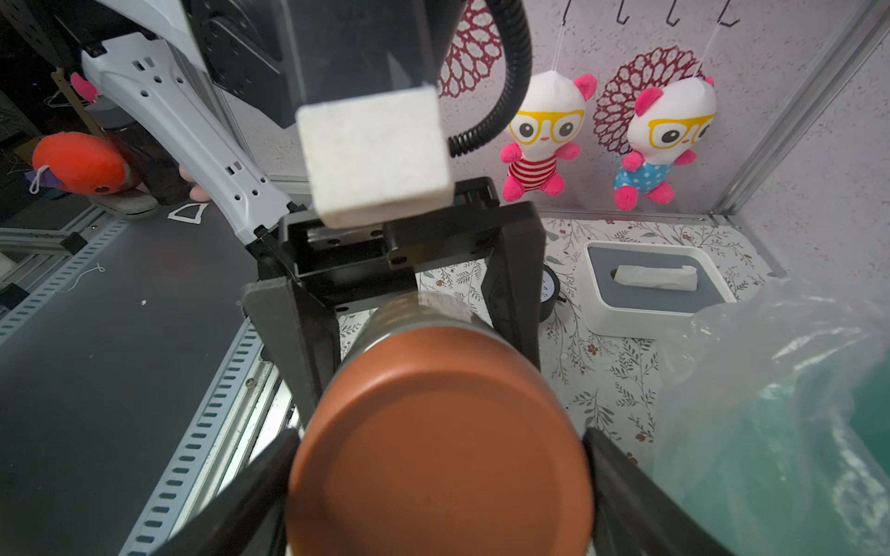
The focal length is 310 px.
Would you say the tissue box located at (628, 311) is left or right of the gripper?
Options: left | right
right
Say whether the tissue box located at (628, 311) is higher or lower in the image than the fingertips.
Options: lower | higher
higher
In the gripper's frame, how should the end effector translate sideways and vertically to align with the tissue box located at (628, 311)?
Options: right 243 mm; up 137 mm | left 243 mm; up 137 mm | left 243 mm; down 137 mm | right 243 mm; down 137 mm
right 243 mm; down 137 mm
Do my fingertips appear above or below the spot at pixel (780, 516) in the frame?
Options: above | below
above
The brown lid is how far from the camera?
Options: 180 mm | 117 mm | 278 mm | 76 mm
76 mm
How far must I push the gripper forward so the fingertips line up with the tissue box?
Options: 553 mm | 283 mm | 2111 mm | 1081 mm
283 mm
